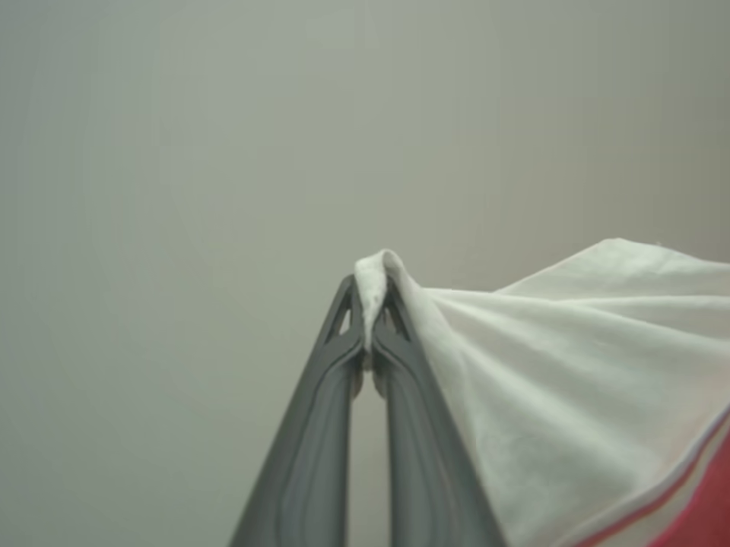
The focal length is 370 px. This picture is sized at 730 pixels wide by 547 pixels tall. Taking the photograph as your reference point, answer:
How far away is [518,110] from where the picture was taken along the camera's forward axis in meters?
0.435

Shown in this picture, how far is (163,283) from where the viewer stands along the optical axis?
374 mm

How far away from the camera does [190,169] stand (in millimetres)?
372

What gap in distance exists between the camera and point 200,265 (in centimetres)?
38.1

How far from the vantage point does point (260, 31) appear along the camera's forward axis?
0.374 meters

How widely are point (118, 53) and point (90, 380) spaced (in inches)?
13.25

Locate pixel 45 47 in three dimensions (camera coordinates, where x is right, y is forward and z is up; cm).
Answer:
(-32.4, 34.3, 22.9)

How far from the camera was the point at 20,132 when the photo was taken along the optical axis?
0.345 metres

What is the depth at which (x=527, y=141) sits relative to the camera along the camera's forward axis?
44.3 cm

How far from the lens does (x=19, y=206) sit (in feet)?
1.142

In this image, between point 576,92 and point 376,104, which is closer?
point 376,104

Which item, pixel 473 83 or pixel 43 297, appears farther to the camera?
pixel 473 83

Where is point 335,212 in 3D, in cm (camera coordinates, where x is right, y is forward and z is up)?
(-3.2, 40.6, 6.8)

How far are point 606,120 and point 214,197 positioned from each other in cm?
47.4

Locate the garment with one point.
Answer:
(598, 380)

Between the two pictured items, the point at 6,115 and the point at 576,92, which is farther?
the point at 576,92

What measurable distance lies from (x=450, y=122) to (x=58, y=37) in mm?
421

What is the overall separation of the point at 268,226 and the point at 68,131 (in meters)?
0.219
